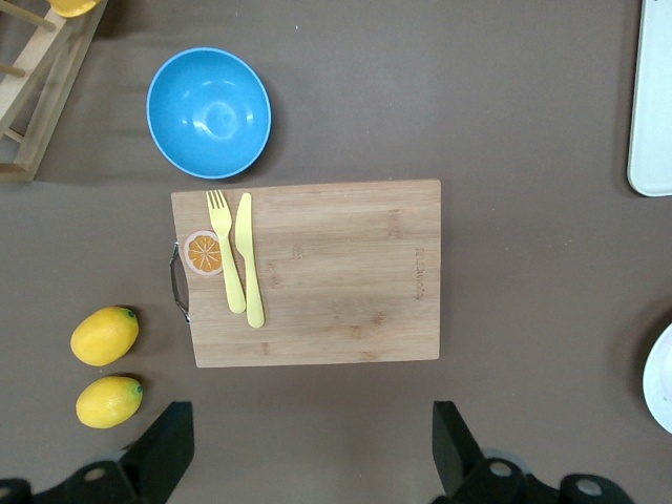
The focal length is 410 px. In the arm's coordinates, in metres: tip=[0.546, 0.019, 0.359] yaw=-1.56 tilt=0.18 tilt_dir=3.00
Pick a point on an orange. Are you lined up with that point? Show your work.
Orange: at (202, 246)
Where the gripper would land: (338, 230)
Error right in the image ~ -0.171 m
Error up in the image ~ -0.017 m
Image right, in the arm's axes = (cos(yaw), sin(yaw)) = (cos(-1.56), sin(-1.56)) = (0.011, -1.000)
Image up, in the arm's axes = (-sin(yaw), cos(yaw)) = (1.000, 0.011)
Move = error right * image right + error up * image up = -0.171 * (0.011, -1.000) + (-0.017) * (1.000, 0.011) = (-0.019, 0.171) m
Goal = tip + move = (0.546, 0.019) + (-0.019, 0.171) = (0.527, 0.190) m
Distance to move = sqrt((-0.019)**2 + 0.171**2) = 0.172 m
Lined up (within 0.02 m)? 0.172 >= 0.02, so no
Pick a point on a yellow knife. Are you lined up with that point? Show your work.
Yellow knife: at (244, 217)
Where the gripper would land: (338, 230)
Error right in the image ~ -0.116 m
Error up in the image ~ 0.017 m
Image right, in the arm's axes = (cos(yaw), sin(yaw)) = (cos(-1.56), sin(-1.56)) = (0.011, -1.000)
Image up, in the arm's axes = (-sin(yaw), cos(yaw)) = (1.000, 0.011)
Move = error right * image right + error up * image up = -0.116 * (0.011, -1.000) + 0.017 * (1.000, 0.011) = (0.016, 0.116) m
Goal = tip + move = (0.546, 0.019) + (0.016, 0.116) = (0.562, 0.135) m
Distance to move = sqrt(0.016**2 + 0.116**2) = 0.117 m
Lined up (within 0.02 m)? 0.117 >= 0.02, so no
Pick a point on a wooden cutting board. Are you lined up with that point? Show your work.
Wooden cutting board: at (349, 252)
Where the gripper would land: (338, 230)
Error right in the image ~ 0.013 m
Error up in the image ~ -0.028 m
Image right, in the arm's axes = (cos(yaw), sin(yaw)) = (cos(-1.56), sin(-1.56)) = (0.011, -1.000)
Image up, in the arm's axes = (-sin(yaw), cos(yaw)) = (1.000, 0.011)
Move = error right * image right + error up * image up = 0.013 * (0.011, -1.000) + (-0.028) * (1.000, 0.011) = (-0.028, -0.013) m
Goal = tip + move = (0.546, 0.019) + (-0.028, -0.013) = (0.518, 0.006) m
Distance to move = sqrt((-0.028)**2 + (-0.013)**2) = 0.031 m
Lined up (within 0.02 m)? 0.031 >= 0.02, so no
